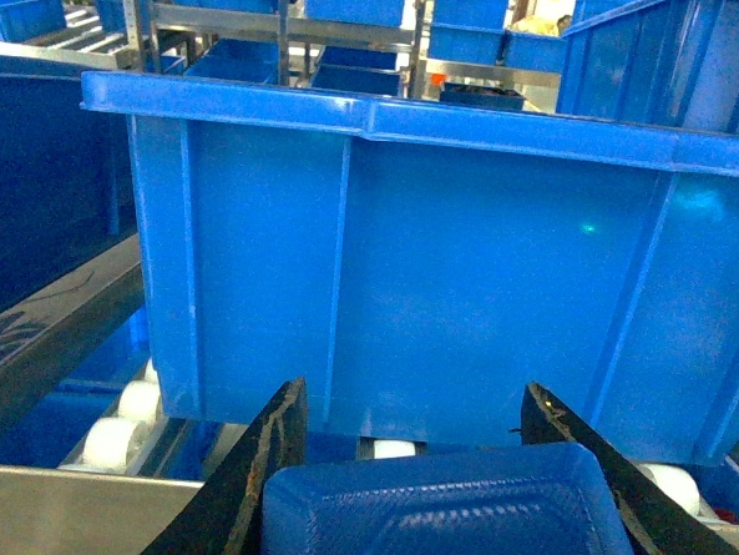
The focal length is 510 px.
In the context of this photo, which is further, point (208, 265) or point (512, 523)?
point (208, 265)

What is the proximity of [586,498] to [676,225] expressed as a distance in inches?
7.52

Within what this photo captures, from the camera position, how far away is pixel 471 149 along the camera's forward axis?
0.205 meters

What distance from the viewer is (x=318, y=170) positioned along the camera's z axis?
212mm

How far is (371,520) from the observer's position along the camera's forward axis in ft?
0.198

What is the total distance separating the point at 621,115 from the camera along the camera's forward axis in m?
0.717

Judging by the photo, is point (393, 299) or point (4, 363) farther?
point (4, 363)

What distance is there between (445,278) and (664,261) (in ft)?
0.320

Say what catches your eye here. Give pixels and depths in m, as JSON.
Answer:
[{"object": "large blue bin", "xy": [460, 256], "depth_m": 0.224}]

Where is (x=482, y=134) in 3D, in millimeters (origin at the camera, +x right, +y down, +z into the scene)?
(43, -55, 195)

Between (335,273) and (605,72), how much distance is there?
2.506 feet

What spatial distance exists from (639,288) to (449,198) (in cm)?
9.6

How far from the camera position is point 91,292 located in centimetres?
36.2

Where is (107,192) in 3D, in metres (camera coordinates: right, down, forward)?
(-0.249, -0.081, 0.483)

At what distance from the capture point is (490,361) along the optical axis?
246mm

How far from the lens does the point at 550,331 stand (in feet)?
0.783

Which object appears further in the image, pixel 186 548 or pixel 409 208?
pixel 409 208

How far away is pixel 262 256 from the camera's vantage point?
0.227 m
